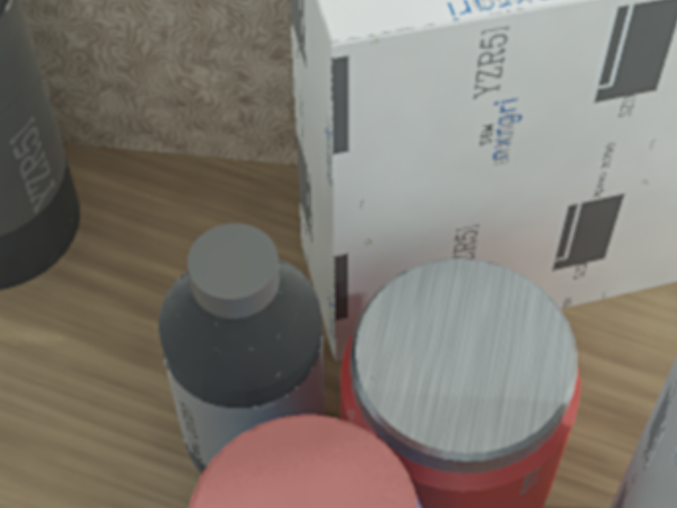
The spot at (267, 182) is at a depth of 24.5 inches.
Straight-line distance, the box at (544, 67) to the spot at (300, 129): 4.8 inches.
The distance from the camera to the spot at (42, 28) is 22.3 inches.
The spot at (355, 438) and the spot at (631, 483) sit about 4.4 inches from each other.
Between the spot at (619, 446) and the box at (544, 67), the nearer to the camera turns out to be the box at (544, 67).
